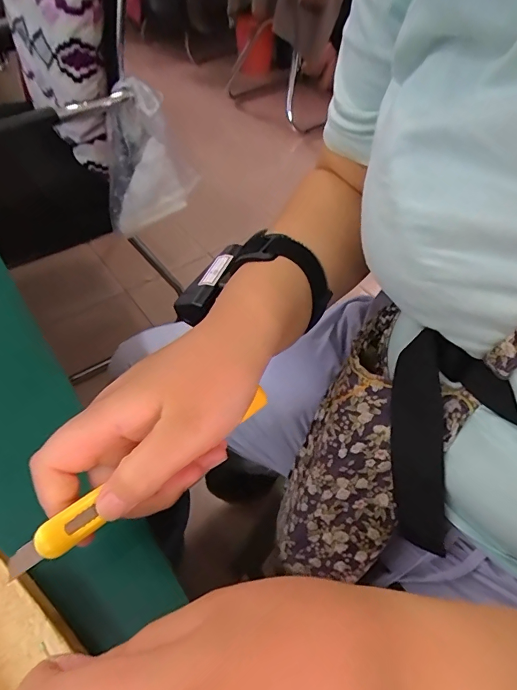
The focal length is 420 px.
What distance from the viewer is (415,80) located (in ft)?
0.641

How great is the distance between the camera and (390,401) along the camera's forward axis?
0.282 m

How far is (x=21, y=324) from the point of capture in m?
0.569

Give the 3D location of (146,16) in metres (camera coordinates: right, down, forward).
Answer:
(-0.440, -1.293, 1.676)

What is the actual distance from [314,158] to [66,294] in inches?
47.02

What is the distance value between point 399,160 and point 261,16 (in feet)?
5.354

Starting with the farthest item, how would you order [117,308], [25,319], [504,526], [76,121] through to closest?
[117,308] → [76,121] → [25,319] → [504,526]

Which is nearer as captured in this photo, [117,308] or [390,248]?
[390,248]

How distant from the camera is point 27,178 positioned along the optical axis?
2.363 feet

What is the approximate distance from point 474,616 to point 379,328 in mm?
218

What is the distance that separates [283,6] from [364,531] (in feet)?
5.524

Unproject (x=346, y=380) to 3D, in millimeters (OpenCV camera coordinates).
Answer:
(62, 25, 301)

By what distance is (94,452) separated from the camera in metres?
0.190

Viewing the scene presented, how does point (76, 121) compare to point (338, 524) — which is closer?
point (338, 524)

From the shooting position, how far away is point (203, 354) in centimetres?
21.4

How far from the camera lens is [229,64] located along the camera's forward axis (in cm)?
209.4

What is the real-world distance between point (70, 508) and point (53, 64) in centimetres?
74.9

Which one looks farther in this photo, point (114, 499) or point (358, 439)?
point (358, 439)

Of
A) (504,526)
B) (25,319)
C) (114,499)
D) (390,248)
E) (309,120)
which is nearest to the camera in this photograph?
(114,499)

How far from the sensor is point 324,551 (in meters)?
0.309

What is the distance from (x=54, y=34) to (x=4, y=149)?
0.185m

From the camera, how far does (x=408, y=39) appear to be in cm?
19.4

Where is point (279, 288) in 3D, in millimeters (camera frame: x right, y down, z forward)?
(13, -34, 255)
